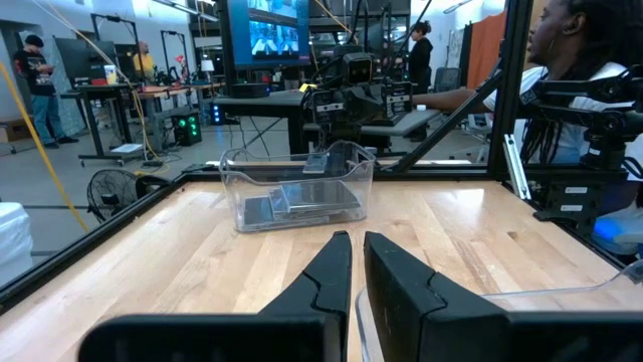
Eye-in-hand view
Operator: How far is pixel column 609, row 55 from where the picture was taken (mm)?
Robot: It's about 781 mm away.
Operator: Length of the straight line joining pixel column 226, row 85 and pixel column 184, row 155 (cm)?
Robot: Roughly 292.0 cm in a straight line.
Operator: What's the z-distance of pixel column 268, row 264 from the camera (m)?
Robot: About 0.447 m.
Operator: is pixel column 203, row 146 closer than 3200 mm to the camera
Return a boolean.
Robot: false
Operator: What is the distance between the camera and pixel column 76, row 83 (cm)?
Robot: The depth is 342.7 cm.
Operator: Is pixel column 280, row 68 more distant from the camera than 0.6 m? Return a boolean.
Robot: true
